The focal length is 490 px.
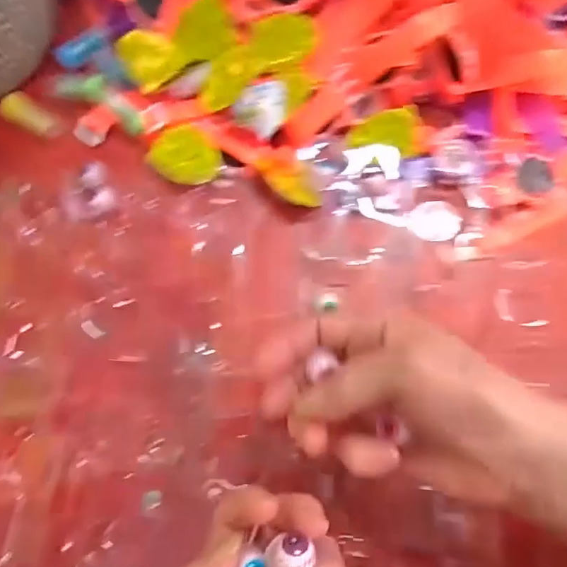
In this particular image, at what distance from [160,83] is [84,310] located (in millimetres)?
176

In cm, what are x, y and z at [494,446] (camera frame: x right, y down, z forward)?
(8.5, 6.5, 19.5)

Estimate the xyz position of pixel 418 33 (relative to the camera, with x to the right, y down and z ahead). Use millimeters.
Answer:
(92, -171, 334)

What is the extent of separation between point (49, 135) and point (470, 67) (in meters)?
0.324

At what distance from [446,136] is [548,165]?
79mm

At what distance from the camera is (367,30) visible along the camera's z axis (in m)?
0.358

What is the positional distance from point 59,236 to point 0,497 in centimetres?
17.5

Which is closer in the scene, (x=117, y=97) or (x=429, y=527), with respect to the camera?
(x=429, y=527)

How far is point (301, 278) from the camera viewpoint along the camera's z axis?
1.105 ft

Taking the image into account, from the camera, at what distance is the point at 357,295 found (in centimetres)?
33.3

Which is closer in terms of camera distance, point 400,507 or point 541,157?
point 400,507

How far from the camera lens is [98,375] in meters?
0.331

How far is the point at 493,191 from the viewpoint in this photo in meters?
0.336

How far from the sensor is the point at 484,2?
338mm

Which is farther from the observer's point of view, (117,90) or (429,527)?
(117,90)

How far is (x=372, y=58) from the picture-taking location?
343 mm

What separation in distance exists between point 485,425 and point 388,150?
0.717ft

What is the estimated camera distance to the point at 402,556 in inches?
11.89

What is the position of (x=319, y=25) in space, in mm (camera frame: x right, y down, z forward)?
(26, -189, 359)

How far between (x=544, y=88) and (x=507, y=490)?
0.289 metres

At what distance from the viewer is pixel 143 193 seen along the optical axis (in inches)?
14.51
